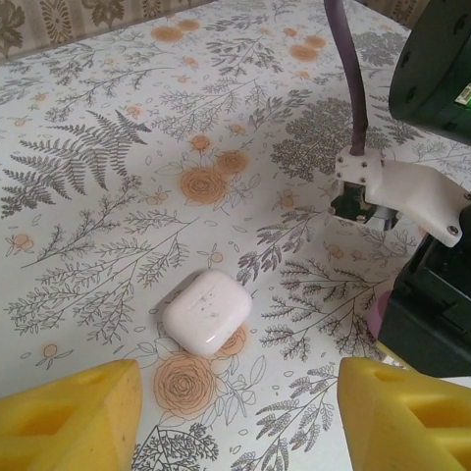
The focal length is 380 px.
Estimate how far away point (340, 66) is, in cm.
50.0
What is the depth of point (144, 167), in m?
0.349
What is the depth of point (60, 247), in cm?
28.9
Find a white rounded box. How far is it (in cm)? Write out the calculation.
Position in the image: (206, 313)
Opposite edges: (178, 342), (237, 283)
Size in pixels = sqrt((237 - 178)^2 + (342 - 283)^2) = 83 px
Actual size: about 5.6 cm
Distance = focal length * actual size / size in pixels = 380 * 5.6 / 83 = 25.6 cm
